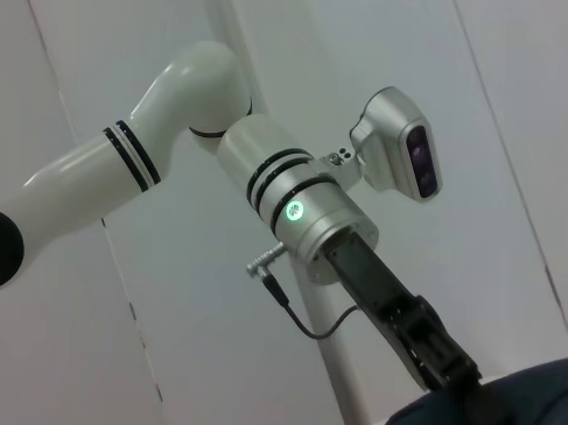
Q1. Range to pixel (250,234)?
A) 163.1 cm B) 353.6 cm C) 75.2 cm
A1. A

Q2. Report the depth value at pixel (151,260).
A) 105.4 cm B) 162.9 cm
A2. B

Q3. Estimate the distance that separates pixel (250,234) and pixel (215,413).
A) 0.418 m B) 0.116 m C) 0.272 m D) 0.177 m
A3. A

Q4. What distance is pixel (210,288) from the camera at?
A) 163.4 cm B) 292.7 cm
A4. A

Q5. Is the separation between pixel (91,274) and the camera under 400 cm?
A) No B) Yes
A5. B

